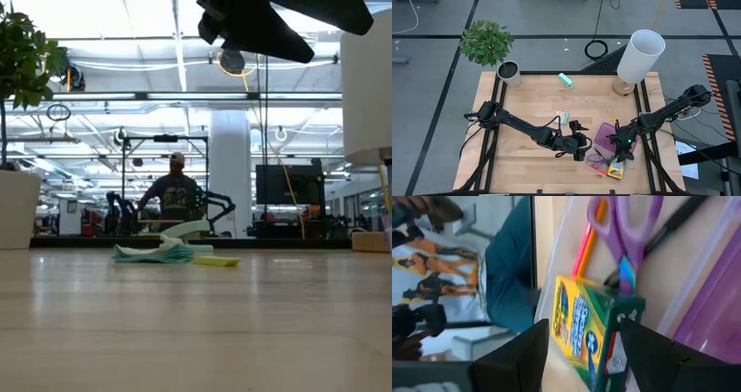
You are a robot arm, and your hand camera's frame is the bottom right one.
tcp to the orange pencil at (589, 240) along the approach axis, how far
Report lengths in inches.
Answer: 4.2 inches
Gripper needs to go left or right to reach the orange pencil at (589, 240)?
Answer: right
